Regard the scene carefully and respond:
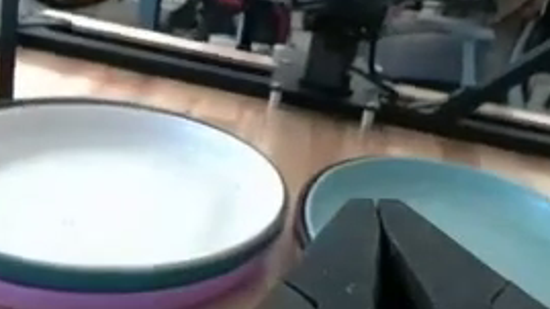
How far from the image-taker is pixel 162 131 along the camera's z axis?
1.424ft

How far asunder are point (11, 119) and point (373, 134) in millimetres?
415

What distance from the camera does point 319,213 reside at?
381 millimetres

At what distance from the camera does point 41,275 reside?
0.904 ft

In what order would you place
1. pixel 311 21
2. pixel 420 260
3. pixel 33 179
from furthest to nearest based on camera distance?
pixel 311 21 → pixel 33 179 → pixel 420 260

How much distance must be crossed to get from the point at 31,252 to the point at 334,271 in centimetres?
26.0

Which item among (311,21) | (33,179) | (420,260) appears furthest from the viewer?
(311,21)

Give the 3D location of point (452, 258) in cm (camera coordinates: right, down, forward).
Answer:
(2.2, 1.3, 8.1)

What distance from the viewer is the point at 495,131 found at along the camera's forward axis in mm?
758

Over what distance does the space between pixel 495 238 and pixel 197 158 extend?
7.54 inches

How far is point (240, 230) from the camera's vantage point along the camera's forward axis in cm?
34.6

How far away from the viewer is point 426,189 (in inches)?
16.97

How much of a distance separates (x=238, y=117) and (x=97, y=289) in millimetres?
431

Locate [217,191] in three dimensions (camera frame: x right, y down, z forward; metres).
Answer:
(-0.033, 0.021, 0.393)

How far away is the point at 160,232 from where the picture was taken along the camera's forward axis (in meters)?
0.345

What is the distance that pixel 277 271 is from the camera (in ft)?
1.120

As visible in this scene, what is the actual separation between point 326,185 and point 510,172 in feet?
1.214

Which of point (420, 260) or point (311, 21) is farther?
point (311, 21)

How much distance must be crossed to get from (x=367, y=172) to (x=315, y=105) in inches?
13.35

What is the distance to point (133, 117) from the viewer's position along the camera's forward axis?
43.7 centimetres

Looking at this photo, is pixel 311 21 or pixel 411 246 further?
pixel 311 21

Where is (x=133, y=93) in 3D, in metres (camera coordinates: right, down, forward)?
(-0.148, -0.066, 0.710)
